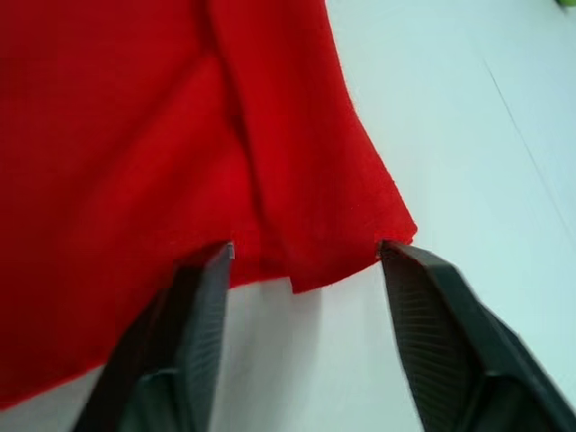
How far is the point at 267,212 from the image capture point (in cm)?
11.2

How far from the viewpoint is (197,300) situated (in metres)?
0.066

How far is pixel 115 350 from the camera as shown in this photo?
0.063 meters

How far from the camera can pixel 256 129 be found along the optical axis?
0.119 meters

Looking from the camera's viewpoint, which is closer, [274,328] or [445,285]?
[445,285]

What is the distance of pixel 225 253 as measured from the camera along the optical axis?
9.6cm

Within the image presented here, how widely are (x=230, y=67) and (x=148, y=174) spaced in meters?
0.051

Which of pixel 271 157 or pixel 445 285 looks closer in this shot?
pixel 445 285

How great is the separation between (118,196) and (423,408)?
0.291 ft

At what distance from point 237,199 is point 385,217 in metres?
0.049

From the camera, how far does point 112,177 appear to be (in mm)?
94

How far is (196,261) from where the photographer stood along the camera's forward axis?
0.081m

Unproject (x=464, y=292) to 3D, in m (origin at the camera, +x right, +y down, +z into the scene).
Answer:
(0.034, 0.015, 0.068)

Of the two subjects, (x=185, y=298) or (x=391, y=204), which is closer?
(x=185, y=298)

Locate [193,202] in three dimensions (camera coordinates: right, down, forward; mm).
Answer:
(-28, -3, 103)

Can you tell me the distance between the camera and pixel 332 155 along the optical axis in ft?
0.390

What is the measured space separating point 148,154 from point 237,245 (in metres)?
0.037

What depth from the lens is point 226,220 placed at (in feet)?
0.352

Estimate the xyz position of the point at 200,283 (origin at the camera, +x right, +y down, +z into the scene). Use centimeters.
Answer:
(-1.7, 1.4, 7.0)

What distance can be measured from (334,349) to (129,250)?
0.068 m

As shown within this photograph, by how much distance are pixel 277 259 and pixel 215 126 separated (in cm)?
4.8
